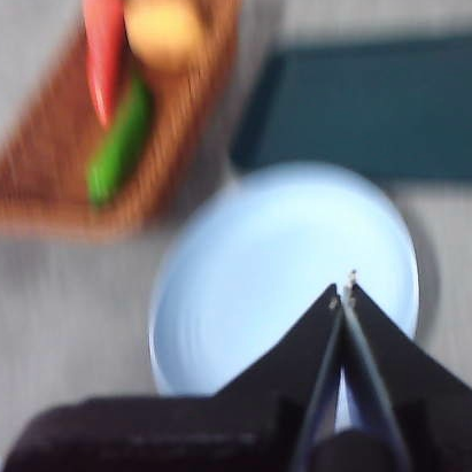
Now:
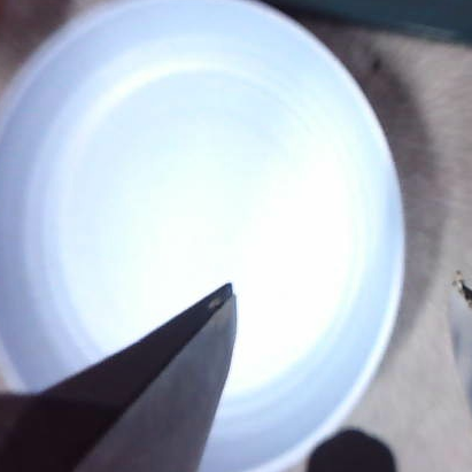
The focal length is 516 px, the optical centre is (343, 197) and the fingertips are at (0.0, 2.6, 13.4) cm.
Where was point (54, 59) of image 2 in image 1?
[215, 218]
